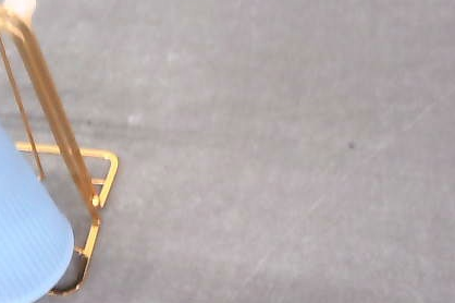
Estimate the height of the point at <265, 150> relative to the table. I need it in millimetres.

0

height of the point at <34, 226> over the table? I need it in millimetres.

89

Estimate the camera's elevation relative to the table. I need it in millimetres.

302

